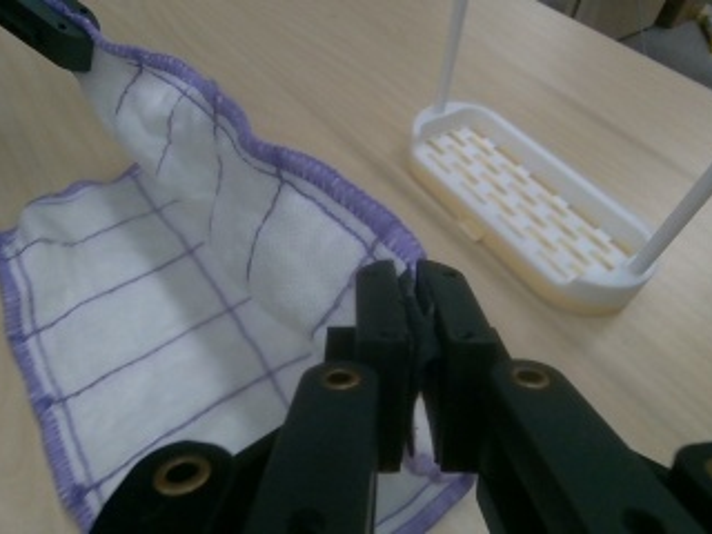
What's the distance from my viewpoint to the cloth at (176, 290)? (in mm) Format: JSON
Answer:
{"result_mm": 246}
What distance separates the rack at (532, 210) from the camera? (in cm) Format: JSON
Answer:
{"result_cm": 28.0}
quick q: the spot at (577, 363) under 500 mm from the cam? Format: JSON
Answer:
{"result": true}
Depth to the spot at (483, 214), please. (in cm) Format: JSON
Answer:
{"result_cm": 27.2}
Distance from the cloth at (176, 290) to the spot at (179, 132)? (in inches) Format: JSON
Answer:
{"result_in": 3.3}
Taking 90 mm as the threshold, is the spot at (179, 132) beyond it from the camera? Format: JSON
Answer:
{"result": true}
